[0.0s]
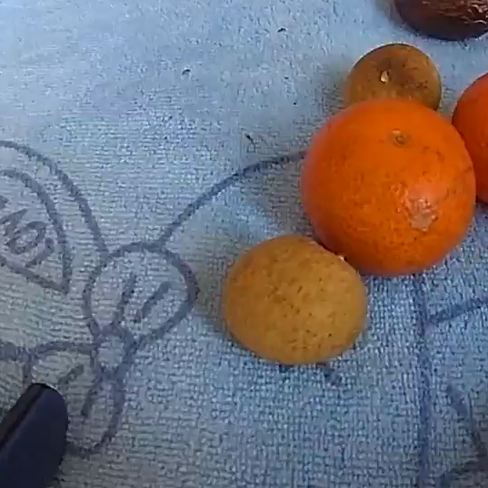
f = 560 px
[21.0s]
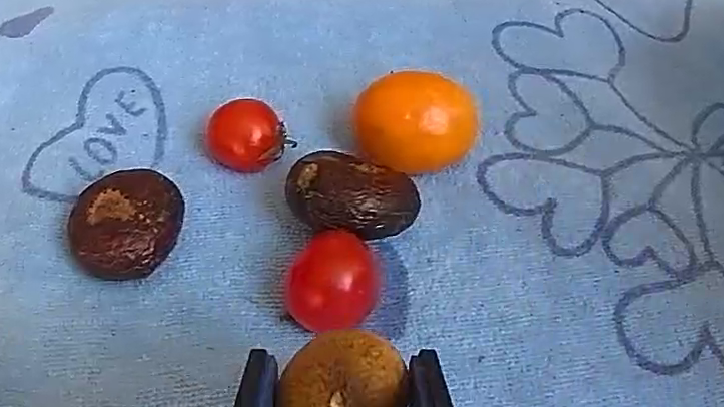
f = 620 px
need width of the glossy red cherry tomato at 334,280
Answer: 2.7 cm.
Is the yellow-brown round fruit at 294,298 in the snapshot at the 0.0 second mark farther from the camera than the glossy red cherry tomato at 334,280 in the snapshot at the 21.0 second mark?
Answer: Nope.
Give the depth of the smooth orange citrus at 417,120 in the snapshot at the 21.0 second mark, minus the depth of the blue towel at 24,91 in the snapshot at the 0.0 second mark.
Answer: 3.8 cm.
